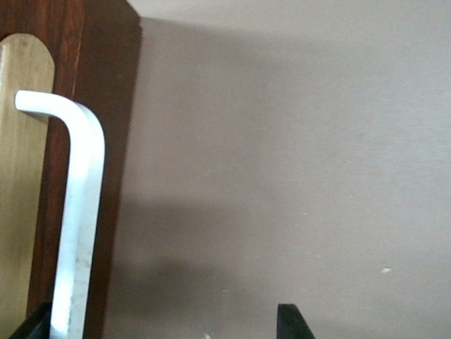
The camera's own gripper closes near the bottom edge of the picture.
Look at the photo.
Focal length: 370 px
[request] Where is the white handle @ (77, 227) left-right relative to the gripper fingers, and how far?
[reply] From here, 2.9 centimeters left.
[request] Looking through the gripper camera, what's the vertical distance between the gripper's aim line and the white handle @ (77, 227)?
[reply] Moving 5.1 centimeters up aligns it.
